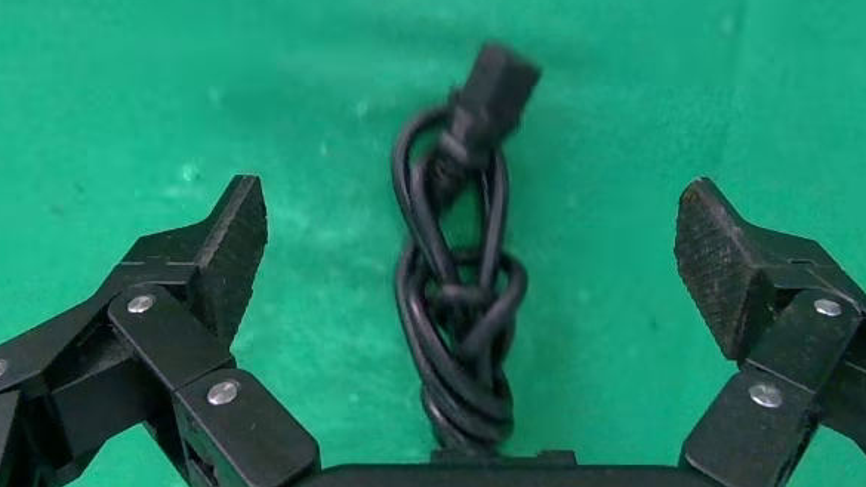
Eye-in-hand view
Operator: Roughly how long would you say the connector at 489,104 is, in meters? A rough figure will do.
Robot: about 0.04 m
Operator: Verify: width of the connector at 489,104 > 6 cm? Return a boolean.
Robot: false
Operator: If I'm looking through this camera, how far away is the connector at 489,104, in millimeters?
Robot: about 213 mm
